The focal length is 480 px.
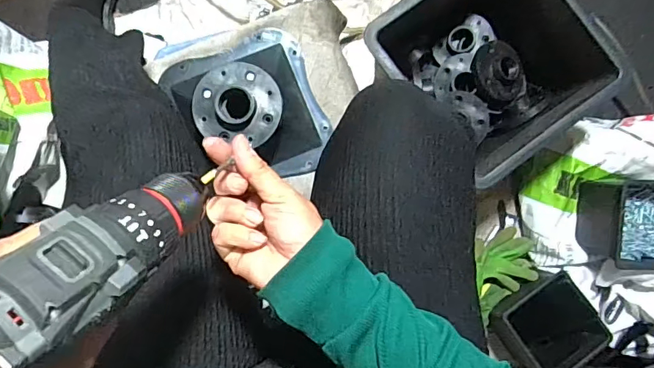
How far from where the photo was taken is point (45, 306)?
0.20 m

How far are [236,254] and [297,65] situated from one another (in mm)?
303

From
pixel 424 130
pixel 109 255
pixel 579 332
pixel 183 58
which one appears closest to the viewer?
pixel 109 255

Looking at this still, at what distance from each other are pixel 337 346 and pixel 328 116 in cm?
32.4

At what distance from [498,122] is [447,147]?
0.33 m

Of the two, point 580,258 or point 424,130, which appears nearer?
point 424,130

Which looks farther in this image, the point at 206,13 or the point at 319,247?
the point at 206,13

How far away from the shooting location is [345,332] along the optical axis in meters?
0.34

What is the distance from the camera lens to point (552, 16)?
70.6cm

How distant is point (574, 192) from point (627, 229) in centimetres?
9.5

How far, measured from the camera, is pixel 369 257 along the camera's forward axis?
44.0 cm

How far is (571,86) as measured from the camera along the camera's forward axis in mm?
702

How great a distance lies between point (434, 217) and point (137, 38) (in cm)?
56.4

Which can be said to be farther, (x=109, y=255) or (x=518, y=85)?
(x=518, y=85)

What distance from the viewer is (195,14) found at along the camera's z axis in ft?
2.72

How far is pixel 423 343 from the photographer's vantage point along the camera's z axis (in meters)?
0.34

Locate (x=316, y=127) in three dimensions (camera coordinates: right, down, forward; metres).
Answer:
(-0.012, -0.070, 0.592)

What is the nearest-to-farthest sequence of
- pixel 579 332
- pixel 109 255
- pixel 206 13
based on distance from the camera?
pixel 109 255, pixel 579 332, pixel 206 13

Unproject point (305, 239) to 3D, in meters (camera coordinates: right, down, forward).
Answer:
(-0.015, 0.039, 0.341)

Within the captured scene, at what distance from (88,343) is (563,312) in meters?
0.70

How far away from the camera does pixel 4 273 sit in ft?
0.68

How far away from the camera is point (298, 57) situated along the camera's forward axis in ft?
1.95

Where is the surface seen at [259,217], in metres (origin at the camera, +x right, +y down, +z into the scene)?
(-0.051, 0.025, 0.360)
